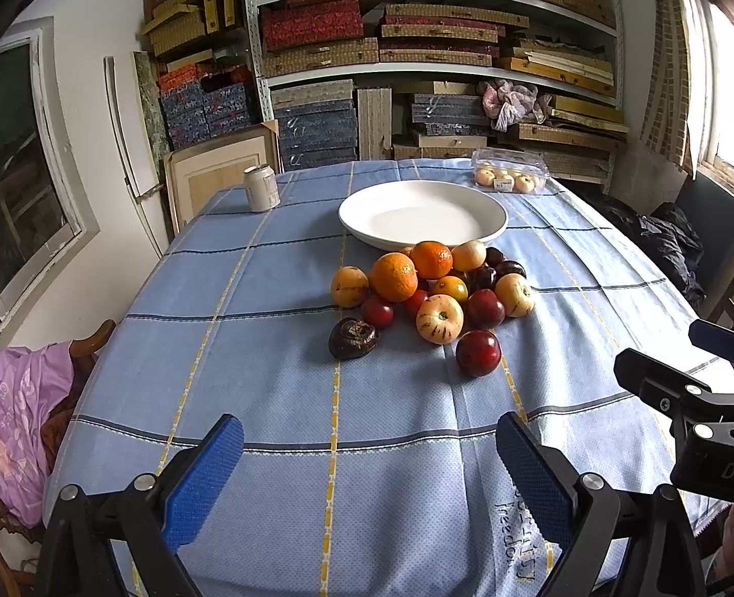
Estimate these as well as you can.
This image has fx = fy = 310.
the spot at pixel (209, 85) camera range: 125 centimeters
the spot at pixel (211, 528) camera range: 17 centimeters
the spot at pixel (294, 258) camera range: 44 centimeters
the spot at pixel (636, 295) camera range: 32 centimeters
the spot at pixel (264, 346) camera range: 31 centimeters
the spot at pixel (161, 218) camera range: 143 centimeters
